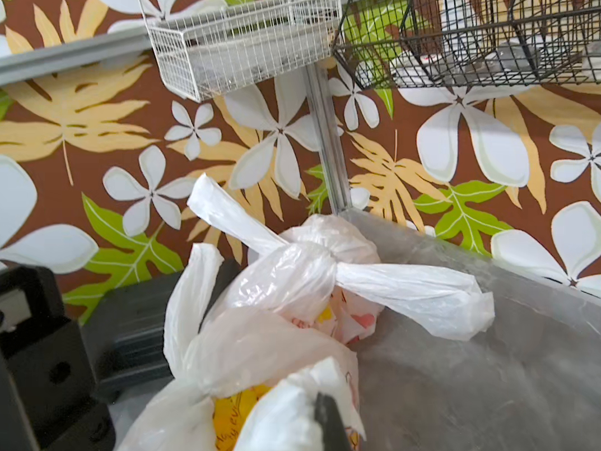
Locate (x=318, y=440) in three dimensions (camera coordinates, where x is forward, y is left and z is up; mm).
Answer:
(79, -4, -40)

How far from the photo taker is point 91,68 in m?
0.56

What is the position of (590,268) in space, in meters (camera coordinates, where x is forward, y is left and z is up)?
(0.471, -0.368, -0.049)

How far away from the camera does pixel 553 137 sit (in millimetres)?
439

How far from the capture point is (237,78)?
0.52 meters

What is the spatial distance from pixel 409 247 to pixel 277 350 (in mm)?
372

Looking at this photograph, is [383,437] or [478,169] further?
[478,169]

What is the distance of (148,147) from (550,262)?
0.63 m

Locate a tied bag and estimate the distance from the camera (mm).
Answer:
(318, 257), 413 mm

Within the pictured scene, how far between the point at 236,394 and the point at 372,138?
0.53 m

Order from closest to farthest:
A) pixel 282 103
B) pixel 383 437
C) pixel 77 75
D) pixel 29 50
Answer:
pixel 383 437, pixel 29 50, pixel 77 75, pixel 282 103

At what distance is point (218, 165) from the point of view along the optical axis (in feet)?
2.32

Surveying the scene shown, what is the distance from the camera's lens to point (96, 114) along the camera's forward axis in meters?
0.58

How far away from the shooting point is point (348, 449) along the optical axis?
7.7 cm

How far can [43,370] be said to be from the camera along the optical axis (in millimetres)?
128

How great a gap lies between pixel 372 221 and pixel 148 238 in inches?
16.46

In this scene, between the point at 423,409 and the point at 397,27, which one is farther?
the point at 397,27

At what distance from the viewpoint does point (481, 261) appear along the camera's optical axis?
0.56 metres
